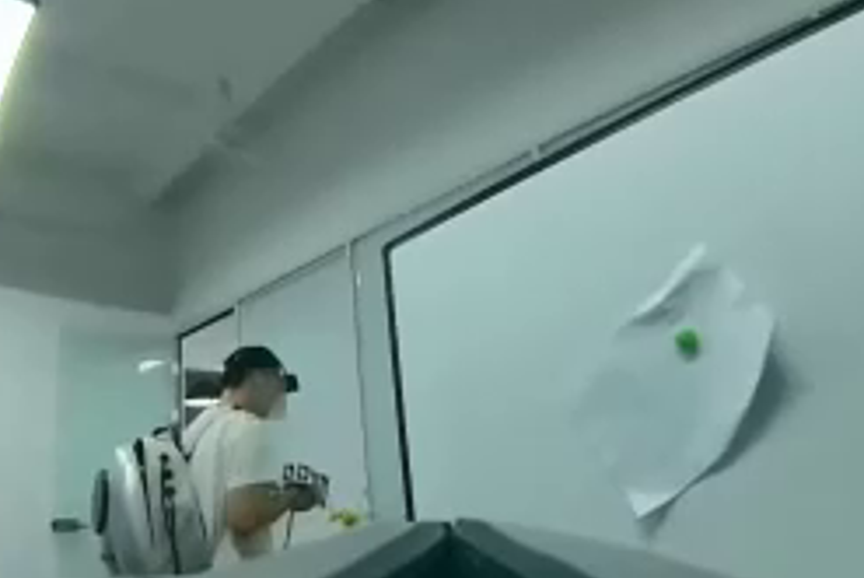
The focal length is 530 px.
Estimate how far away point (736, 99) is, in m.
0.658
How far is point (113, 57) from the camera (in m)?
2.393
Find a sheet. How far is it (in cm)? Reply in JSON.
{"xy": [701, 387], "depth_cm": 62.0}
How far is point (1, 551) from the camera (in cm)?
233.0
